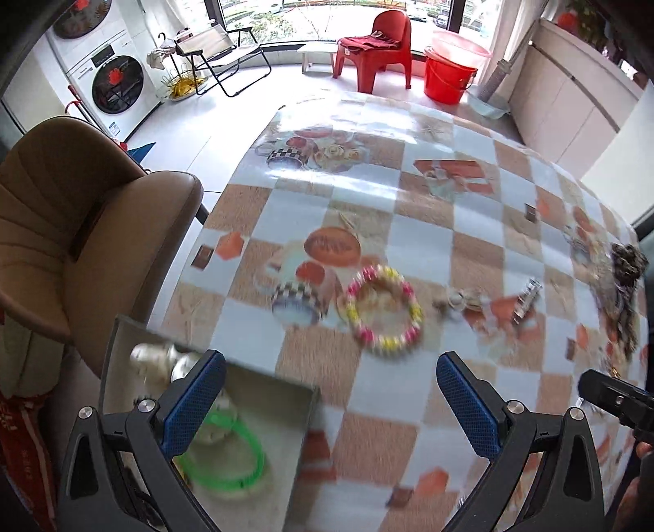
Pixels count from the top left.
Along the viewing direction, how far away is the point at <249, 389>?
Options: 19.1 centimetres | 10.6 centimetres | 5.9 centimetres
19.1 centimetres
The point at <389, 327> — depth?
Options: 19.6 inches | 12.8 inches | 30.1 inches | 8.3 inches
8.3 inches
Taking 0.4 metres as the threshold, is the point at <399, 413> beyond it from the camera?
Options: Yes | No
No
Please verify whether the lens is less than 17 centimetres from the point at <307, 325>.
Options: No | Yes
No
